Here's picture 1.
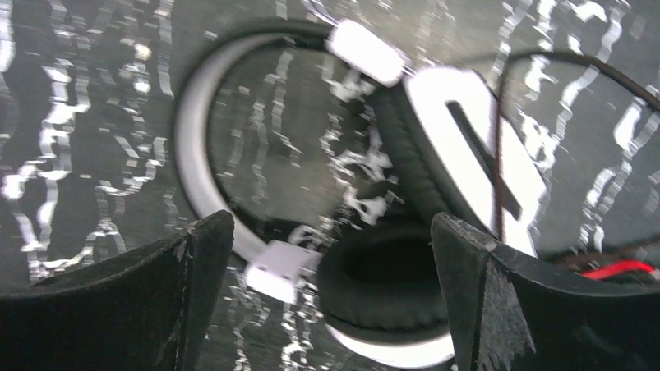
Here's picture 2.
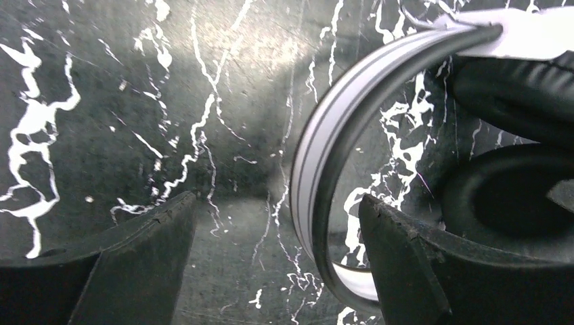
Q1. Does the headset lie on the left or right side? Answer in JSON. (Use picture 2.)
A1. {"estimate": "right"}

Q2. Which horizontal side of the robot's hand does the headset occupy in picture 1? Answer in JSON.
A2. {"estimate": "right"}

